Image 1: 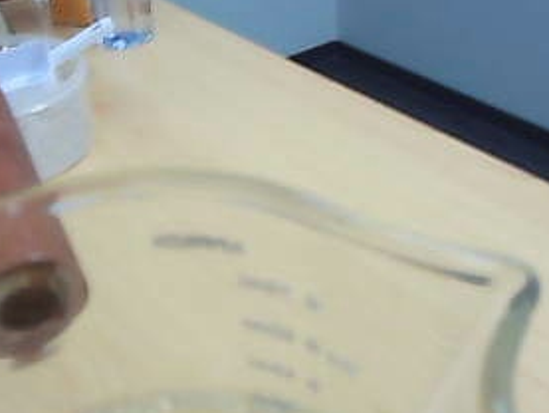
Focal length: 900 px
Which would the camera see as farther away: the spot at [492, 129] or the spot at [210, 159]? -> The spot at [492, 129], by depth.
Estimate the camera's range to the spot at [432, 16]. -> Roughly 228.4 centimetres.
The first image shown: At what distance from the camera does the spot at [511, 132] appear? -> It's 221.3 centimetres away.
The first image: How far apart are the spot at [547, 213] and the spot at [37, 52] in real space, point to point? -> Approximately 43.9 centimetres.
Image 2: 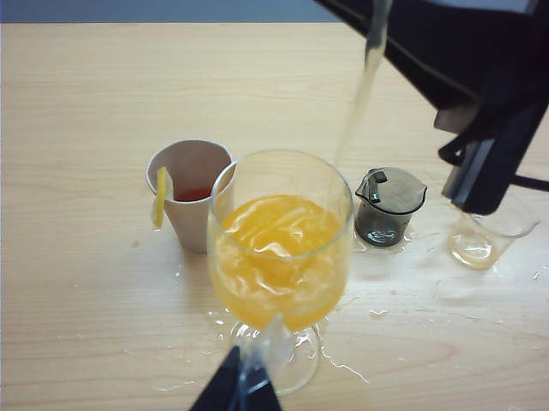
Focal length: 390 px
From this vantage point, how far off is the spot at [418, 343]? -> About 33.5 centimetres.
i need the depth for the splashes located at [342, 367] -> Its depth is about 32.1 centimetres.
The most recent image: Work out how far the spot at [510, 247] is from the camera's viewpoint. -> Maybe 40.2 centimetres.
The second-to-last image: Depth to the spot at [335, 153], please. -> 73.7 centimetres from the camera.
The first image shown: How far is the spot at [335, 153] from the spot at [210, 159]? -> About 10.3 centimetres, straight-line.
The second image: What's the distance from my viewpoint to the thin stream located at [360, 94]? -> It's roughly 55.3 centimetres from the lens.
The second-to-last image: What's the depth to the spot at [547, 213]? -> Around 64.5 centimetres.
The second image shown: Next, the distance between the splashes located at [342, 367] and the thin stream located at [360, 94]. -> Approximately 37.7 centimetres.
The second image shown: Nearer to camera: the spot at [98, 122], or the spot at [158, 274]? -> The spot at [158, 274] is closer.
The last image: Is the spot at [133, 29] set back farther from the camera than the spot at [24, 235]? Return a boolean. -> True
